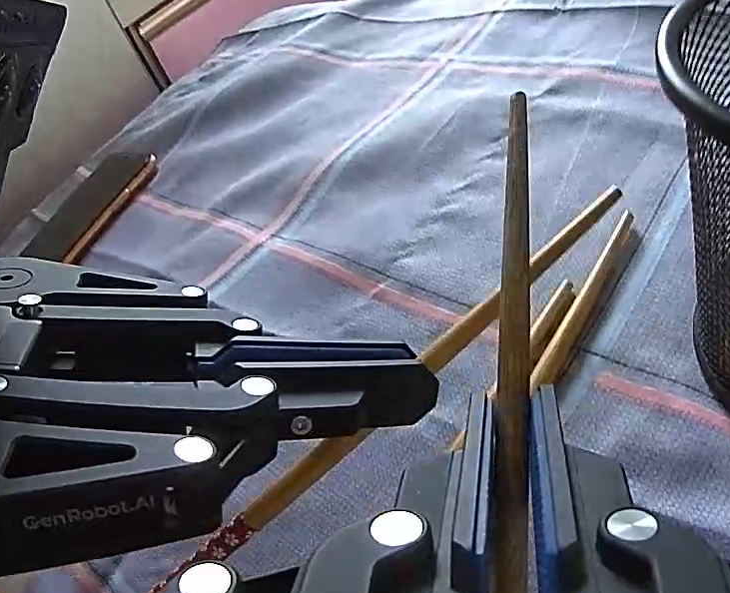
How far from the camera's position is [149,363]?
0.542ft

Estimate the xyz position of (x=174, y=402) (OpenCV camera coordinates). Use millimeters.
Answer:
(-40, 22, 122)

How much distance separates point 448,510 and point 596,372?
0.102m

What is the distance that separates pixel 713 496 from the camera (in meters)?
0.133

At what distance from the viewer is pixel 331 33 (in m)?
0.425

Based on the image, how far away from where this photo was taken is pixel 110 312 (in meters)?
0.162

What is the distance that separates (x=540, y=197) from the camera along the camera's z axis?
0.233m

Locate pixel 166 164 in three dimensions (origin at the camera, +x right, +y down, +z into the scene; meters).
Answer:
(-0.142, -0.088, 0.407)

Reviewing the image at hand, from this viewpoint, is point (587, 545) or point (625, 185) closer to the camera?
point (587, 545)

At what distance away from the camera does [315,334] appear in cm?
23.4

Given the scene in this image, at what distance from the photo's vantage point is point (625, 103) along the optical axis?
0.813 ft

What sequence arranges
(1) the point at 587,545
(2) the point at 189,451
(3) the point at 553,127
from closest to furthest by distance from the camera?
(1) the point at 587,545
(2) the point at 189,451
(3) the point at 553,127

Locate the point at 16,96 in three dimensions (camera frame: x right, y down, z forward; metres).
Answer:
(-0.090, -0.046, 0.130)

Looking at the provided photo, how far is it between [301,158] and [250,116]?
0.094m

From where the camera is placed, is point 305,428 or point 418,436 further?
point 418,436

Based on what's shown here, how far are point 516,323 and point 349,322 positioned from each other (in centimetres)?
10.3

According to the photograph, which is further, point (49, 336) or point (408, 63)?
point (408, 63)

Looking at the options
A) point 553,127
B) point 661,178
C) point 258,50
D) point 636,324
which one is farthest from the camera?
point 258,50

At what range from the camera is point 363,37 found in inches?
16.26

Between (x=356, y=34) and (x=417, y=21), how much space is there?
0.153 feet

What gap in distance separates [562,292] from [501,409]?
8.7 centimetres

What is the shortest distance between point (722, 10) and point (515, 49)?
21.5 centimetres

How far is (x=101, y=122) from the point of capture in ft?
1.971
